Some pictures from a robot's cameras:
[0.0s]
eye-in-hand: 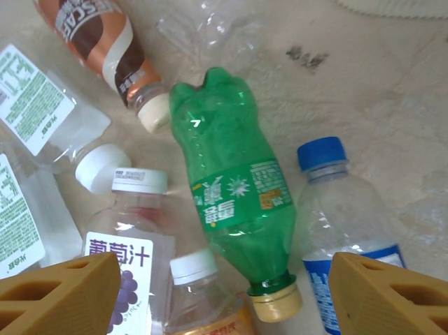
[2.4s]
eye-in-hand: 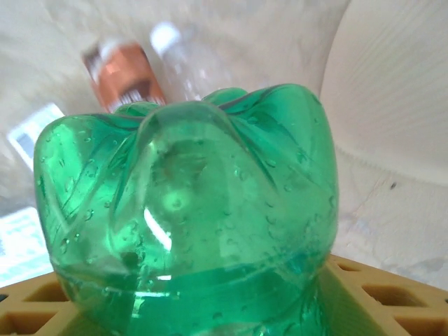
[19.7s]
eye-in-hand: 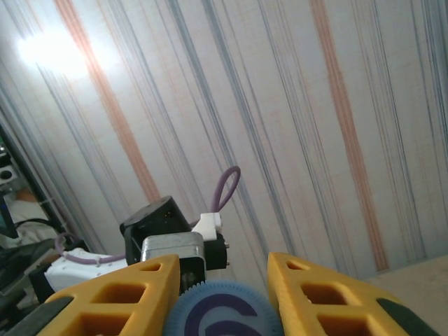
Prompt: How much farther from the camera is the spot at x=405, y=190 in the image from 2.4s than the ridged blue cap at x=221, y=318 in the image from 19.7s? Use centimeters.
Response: 21.8 centimeters.

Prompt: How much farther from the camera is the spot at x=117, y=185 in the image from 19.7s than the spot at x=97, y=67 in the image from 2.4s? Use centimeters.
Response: 48.3 centimeters.

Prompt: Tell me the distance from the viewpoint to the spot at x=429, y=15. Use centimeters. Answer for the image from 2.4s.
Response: 30.1 centimeters.

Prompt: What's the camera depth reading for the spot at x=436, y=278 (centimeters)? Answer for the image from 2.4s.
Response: 27.7 centimeters.

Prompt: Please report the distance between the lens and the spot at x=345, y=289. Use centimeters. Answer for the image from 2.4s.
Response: 6.9 centimeters.

